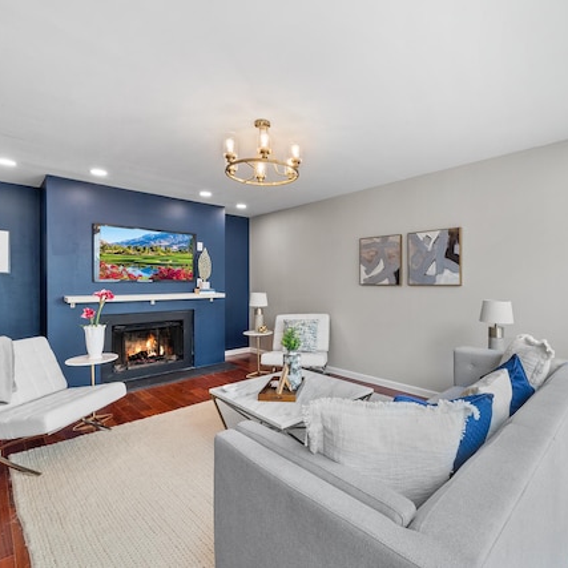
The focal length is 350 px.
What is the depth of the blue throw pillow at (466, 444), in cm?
117.3
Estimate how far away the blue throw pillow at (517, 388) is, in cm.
173.2
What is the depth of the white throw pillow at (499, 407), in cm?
148.2
